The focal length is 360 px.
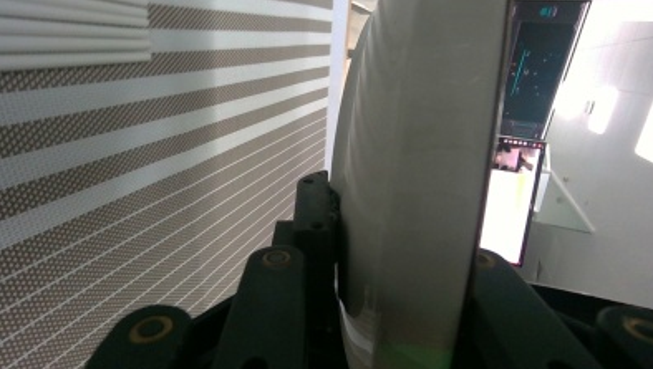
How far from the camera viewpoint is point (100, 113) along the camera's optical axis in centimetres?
16.0

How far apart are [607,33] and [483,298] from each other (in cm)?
488.5

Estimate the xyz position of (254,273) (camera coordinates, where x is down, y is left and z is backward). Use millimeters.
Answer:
(18, 14, -71)

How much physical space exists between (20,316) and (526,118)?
6.023 feet

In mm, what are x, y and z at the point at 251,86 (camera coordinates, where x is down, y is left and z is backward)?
(-73, 56, -266)

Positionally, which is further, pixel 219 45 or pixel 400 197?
pixel 219 45

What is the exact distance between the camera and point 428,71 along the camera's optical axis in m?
0.057

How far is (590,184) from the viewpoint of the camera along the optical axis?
12.597ft

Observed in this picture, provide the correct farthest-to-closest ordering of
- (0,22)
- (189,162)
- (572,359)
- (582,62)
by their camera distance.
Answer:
1. (582,62)
2. (189,162)
3. (0,22)
4. (572,359)

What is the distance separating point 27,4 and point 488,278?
0.168 m

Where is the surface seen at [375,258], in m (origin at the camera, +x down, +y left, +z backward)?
(0.014, -0.009, -0.066)

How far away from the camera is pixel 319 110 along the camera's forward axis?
0.395m

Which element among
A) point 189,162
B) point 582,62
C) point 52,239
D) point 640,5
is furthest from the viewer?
point 582,62

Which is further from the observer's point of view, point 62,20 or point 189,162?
point 189,162

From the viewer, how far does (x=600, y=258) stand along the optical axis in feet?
11.775

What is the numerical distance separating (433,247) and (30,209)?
15.8cm

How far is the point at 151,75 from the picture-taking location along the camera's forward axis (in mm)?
182

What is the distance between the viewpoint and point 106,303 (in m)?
0.184

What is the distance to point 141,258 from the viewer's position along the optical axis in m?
0.200

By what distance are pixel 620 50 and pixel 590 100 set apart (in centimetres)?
52.2

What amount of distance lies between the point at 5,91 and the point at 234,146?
144 millimetres

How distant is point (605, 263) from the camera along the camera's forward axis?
3.528m

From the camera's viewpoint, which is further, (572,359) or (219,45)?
(219,45)
